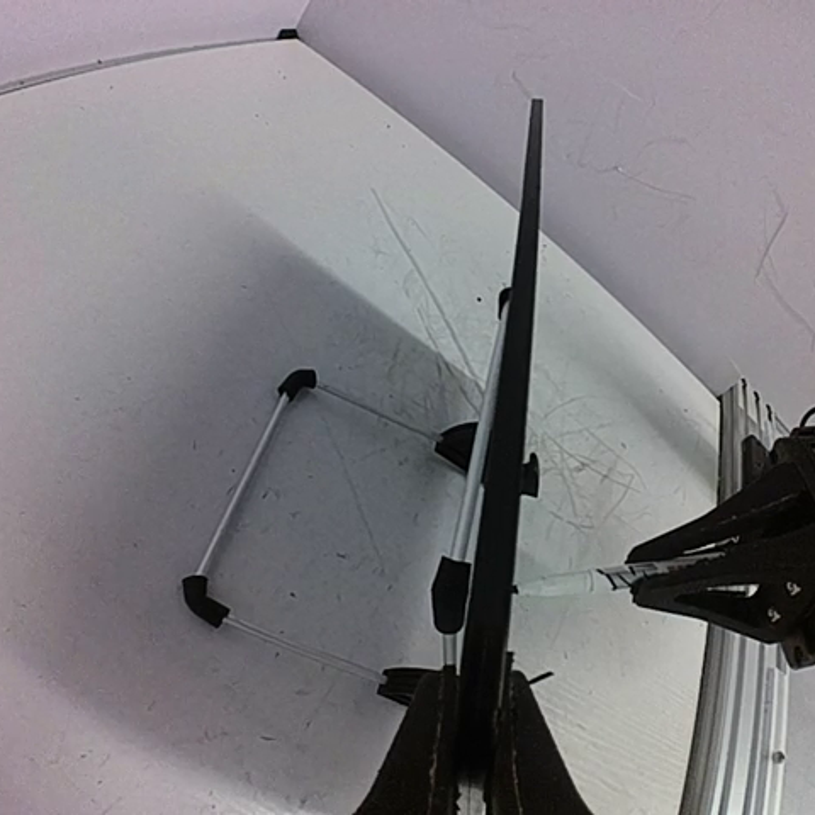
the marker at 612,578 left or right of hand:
right
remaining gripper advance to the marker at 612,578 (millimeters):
101
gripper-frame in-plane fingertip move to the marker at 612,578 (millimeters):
right 52, then down 69
